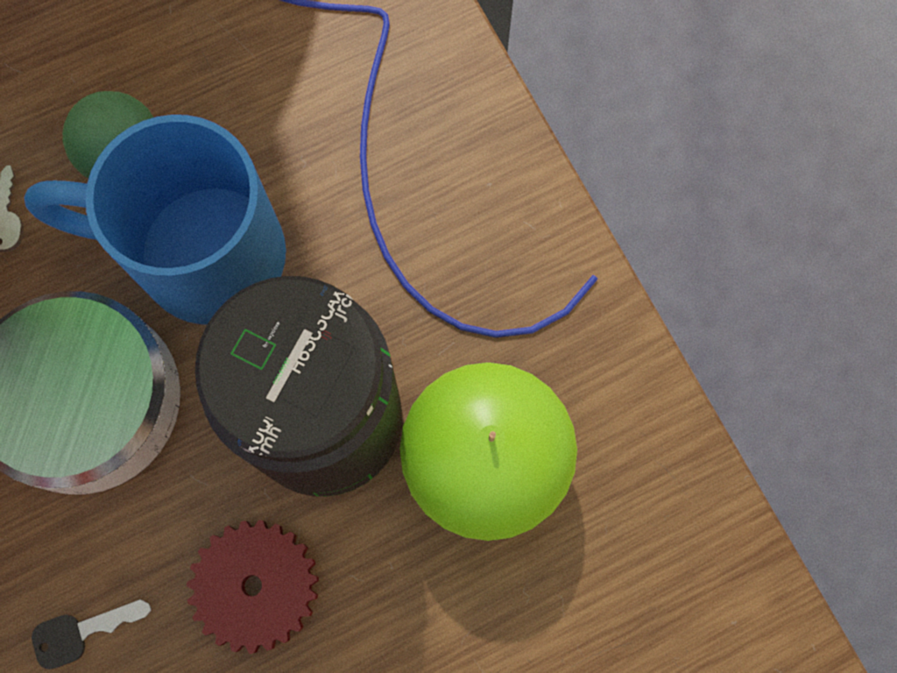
How long would a straight line from pixel (531, 520) to the can at (82, 393) be? Roughly is fine.
19 centimetres
Give the depth of the can at (82, 393) relative to the camera. Roughly is fine.
44 centimetres
Check: the mug at (173, 213) nearer than 90 centimetres to camera? Reply YES or NO.
YES
From the camera, how far is the jar at (300, 385)? Roughly is fine.
36 centimetres
